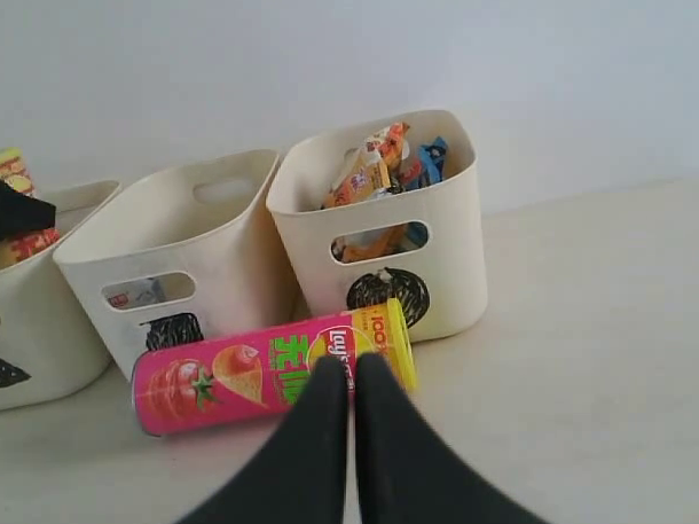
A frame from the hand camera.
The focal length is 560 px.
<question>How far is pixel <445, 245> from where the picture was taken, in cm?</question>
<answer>44.4 cm, roughly.</answer>
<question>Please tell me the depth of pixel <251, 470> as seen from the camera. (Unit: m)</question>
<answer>The camera is 0.075 m from pixel <251, 470>.</answer>
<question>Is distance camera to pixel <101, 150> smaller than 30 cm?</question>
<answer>No</answer>
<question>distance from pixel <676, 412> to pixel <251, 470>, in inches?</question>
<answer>It comes to 14.6 in.</answer>
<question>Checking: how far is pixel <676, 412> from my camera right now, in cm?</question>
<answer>36.6 cm.</answer>
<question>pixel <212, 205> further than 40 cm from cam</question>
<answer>Yes</answer>
